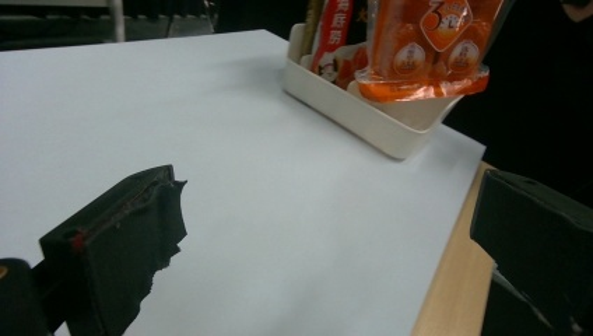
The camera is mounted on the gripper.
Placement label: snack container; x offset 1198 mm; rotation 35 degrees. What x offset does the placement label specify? 1198 mm
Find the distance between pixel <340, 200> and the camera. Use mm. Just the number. 305
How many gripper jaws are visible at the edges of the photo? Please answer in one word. Two
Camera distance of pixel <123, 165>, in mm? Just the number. 262
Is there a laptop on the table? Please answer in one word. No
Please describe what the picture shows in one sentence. The picture shows a white tabletop with a light-coloured container holding packaged items in orange and red wrapping, viewed between two dark gripper jaws.
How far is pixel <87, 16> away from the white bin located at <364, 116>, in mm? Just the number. 2251
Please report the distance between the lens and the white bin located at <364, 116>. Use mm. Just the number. 384
